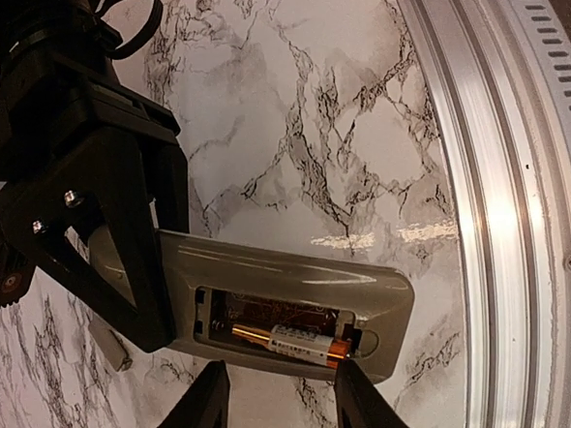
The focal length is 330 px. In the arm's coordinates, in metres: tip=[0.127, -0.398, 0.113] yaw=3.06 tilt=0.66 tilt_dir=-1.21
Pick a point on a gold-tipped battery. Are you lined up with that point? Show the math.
Gold-tipped battery: pixel (322, 350)
Spot straight below the gripper: (295, 361)
Error right in the picture ≈ 0.011 m
Error up in the picture ≈ 0.006 m
Picture right, in the arm's axes = (cos(yaw), sin(yaw)) = (cos(3.06), sin(3.06)) = (-0.997, 0.082)
Picture up, in the arm's axes = (-sin(yaw), cos(yaw)) = (-0.082, -0.997)
Move = error right × picture right + error up × picture up = 0.011 × (-0.997, 0.082) + 0.006 × (-0.082, -0.997) = (-0.011, -0.005) m
Target = tip + move = (0.127, -0.398) + (-0.011, -0.005) = (0.116, -0.403) m
Distance to move = √((-0.011)² + (-0.005)²) = 0.012 m
Lined up (within 0.02 m)? 0.012 < 0.02, so yes
